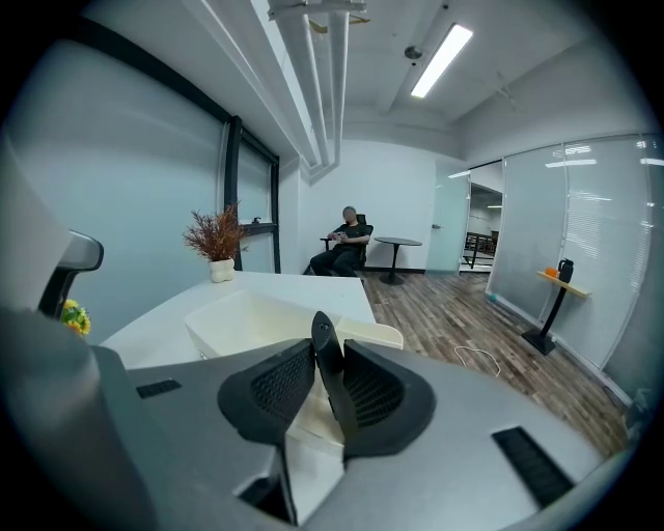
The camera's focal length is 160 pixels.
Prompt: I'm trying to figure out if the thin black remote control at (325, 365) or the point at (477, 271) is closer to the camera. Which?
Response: the thin black remote control at (325, 365)

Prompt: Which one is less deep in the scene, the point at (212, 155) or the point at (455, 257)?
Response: the point at (212, 155)

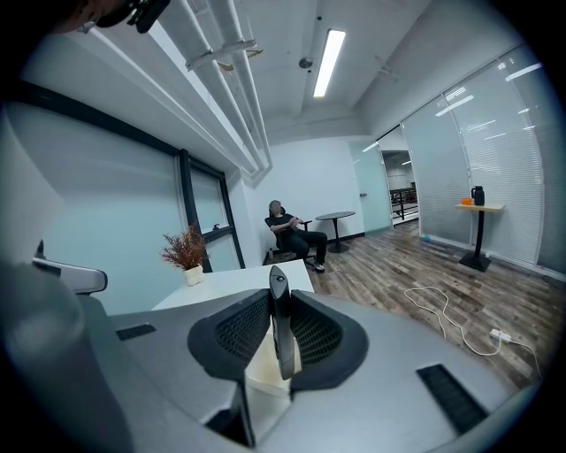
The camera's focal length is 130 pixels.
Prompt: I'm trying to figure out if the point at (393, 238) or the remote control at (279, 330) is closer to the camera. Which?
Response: the remote control at (279, 330)

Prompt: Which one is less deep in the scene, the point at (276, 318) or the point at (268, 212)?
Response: the point at (276, 318)

